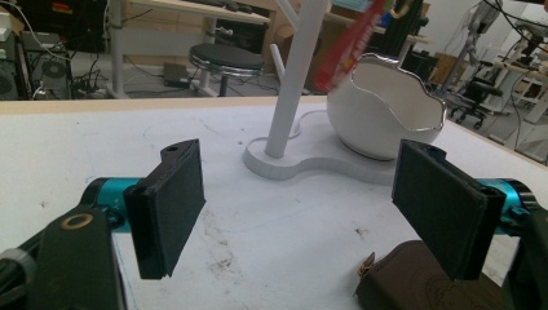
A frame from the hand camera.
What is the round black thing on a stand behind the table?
It's a stool with a padded black seat.

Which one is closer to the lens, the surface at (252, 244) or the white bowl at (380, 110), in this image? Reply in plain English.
Comparing the surface at (252, 244) and the white bowl at (380, 110), the smaller distance from the camera belongs to the surface at (252, 244).

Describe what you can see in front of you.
My two black gripper fingers are over a white, slightly marked tabletop, with a white stand, a white bowl with a wavy silvery rim and a dark brown item on it. Something red is hanging near the stand. Behind the table is a cluttered workspace with desks, a black stool, cables and other equipment.

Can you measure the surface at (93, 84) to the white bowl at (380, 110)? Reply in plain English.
The white bowl at (380, 110) lies at a distance from the surface at (93, 84) of about 1898 mm.

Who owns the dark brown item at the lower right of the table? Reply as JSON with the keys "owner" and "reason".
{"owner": null, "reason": "I can't tell who owns it from a photo."}

